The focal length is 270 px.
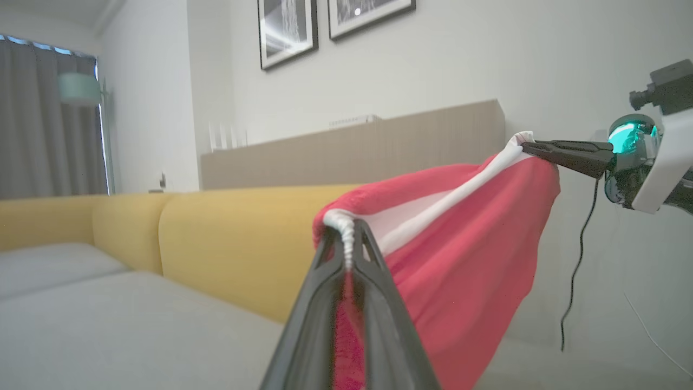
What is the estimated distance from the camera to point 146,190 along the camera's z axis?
199.9 cm

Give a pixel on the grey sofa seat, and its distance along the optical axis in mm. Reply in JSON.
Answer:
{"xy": [135, 325], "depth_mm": 618}

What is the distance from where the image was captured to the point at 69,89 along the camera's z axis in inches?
79.09

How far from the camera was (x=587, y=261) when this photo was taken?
0.777m

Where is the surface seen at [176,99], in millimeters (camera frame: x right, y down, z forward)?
(-1035, -655, 1581)

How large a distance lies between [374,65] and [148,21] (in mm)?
1731

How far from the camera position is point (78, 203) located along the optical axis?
73.10 inches

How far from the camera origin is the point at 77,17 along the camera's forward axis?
7.230 ft

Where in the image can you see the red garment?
[465,249]

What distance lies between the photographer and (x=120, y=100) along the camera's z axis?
215.9 centimetres

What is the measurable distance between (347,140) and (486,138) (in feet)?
1.457

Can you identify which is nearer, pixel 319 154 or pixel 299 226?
pixel 299 226

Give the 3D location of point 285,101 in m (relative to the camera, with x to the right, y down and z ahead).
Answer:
(-0.332, -0.576, 1.441)

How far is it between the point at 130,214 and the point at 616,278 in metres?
2.029

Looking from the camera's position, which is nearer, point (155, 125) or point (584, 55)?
point (584, 55)

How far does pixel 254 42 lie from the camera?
1.529 metres

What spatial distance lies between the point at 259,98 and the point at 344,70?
614 mm

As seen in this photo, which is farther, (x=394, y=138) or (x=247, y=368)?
(x=394, y=138)

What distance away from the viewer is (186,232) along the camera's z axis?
1031 mm
